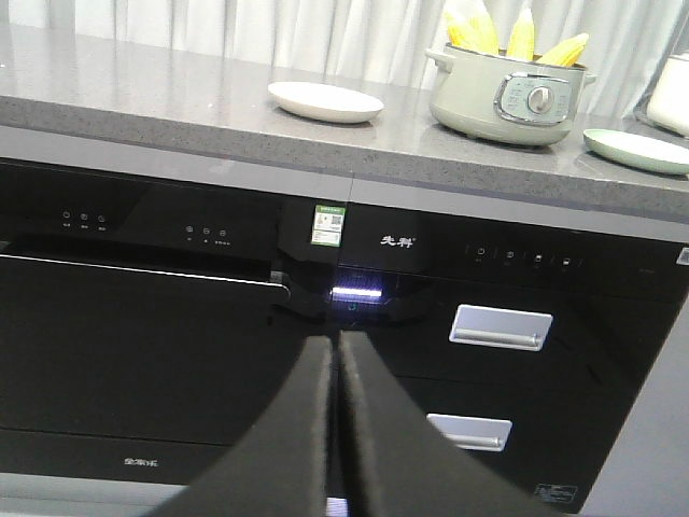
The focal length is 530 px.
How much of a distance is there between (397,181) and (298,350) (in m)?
0.335

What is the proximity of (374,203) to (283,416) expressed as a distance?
71.9 centimetres

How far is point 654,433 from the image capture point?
1022 mm

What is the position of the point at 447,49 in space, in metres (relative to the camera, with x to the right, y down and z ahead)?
(0.189, -0.311, 0.892)

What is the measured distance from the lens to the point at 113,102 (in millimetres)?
752

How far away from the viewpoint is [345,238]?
81.9cm

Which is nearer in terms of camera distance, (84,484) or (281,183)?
(281,183)

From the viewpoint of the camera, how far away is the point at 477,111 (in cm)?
84.5

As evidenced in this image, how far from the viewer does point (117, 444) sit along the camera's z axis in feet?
3.165

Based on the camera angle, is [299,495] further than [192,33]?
No

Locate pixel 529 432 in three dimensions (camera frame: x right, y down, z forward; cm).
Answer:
(36.5, 36.8, 100.9)

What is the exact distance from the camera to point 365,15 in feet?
4.142

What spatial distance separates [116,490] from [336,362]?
1108mm

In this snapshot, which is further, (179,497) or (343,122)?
(343,122)

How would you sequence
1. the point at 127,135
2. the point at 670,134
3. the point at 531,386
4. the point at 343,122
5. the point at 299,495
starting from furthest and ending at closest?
the point at 670,134
the point at 531,386
the point at 343,122
the point at 127,135
the point at 299,495

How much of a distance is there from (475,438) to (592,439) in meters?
0.227

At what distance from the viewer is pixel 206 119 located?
753 millimetres

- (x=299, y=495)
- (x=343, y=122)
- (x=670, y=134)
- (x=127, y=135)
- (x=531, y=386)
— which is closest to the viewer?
(x=299, y=495)

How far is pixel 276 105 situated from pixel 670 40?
3.346 ft

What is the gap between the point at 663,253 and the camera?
855mm

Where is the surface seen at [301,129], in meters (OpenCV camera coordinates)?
(-0.046, -0.155, 0.778)

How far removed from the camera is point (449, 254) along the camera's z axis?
0.838 metres

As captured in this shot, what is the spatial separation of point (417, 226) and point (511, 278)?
18.5cm
